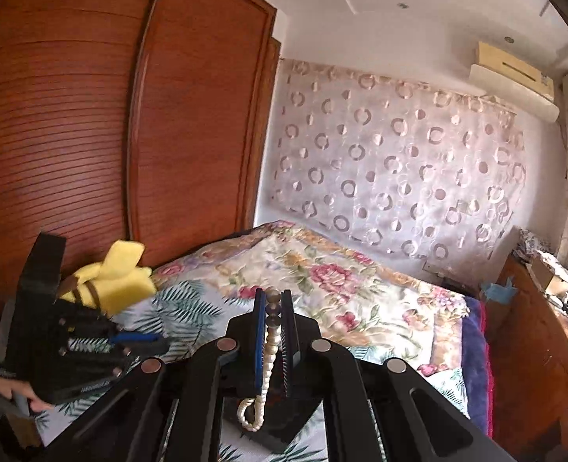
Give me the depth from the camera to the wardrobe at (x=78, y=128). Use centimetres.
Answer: Maybe 53.1 centimetres.
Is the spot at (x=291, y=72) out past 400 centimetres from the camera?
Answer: No
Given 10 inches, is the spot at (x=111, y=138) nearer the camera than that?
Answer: No
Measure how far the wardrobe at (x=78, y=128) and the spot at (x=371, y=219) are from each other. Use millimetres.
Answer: Looks like 2068 millimetres.
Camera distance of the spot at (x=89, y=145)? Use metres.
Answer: Its depth is about 0.595 metres.
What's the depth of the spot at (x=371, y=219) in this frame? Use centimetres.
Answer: It's 200.0 centimetres away.
